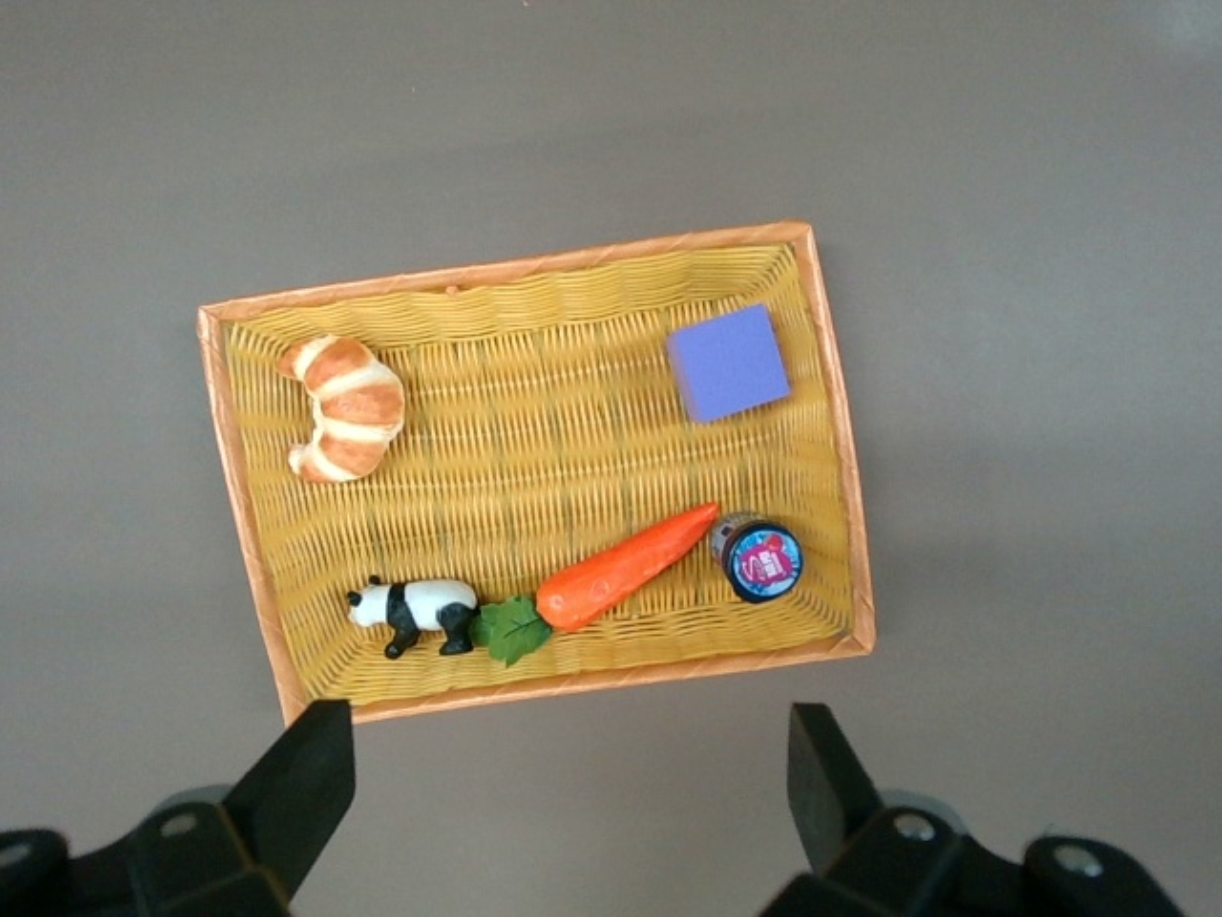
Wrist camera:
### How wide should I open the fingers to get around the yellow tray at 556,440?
~27.6 centimetres.

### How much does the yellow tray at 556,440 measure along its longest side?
~39.6 centimetres.

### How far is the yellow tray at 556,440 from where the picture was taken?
~53.2 centimetres.

